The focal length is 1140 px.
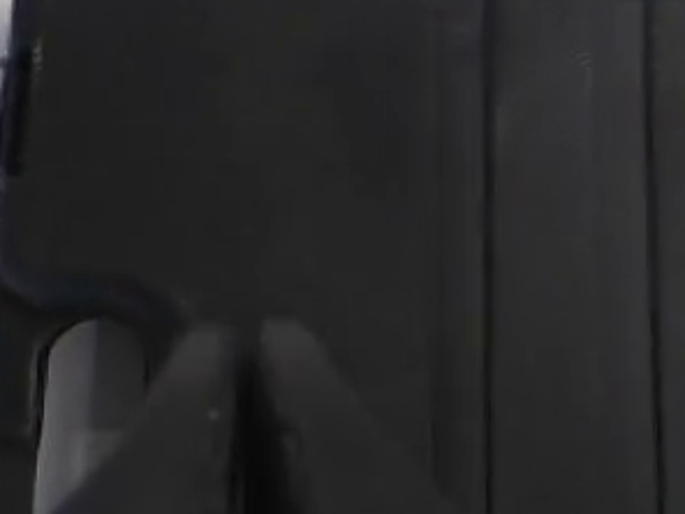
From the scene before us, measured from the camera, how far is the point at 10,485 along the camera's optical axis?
0.263m

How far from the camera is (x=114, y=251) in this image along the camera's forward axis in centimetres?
25.2

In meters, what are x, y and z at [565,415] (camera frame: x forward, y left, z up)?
(0.265, -0.049, -0.035)

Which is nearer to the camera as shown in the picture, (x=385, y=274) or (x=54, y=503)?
(x=385, y=274)

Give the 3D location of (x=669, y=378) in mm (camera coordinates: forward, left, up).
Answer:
(271, -73, -27)

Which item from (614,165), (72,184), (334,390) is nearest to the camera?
(334,390)

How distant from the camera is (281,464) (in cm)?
9.2

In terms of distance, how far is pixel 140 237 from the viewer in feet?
0.829

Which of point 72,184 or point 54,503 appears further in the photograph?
point 54,503

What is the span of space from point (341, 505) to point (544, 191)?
194 millimetres

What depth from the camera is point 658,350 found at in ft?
0.888

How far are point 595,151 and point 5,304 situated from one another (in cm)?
14.1

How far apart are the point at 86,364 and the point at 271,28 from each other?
0.106 metres

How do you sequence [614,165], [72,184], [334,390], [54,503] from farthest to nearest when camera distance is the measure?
1. [54,503]
2. [614,165]
3. [72,184]
4. [334,390]

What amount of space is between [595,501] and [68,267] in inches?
5.01

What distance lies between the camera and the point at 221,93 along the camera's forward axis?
0.258 metres

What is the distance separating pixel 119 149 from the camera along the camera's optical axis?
254 millimetres

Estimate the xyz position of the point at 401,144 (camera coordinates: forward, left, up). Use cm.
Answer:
(26.4, -1.4, 2.6)

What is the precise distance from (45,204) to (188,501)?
0.179m

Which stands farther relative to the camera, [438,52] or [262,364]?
[438,52]

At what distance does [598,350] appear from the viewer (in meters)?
0.268

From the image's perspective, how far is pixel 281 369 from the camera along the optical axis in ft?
0.348

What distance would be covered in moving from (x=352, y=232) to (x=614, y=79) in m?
0.073
